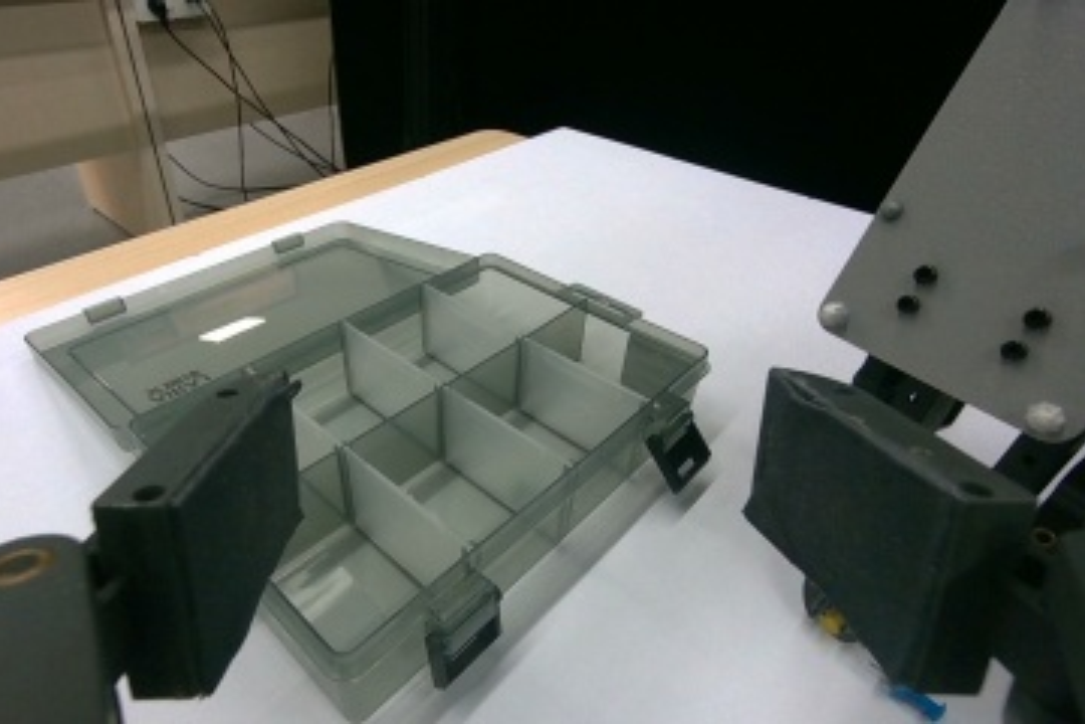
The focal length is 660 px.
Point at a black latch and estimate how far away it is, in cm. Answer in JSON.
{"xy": [465, 625], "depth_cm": 19.2}
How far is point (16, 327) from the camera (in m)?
0.353
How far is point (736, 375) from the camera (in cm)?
34.0
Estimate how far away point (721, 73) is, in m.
0.986
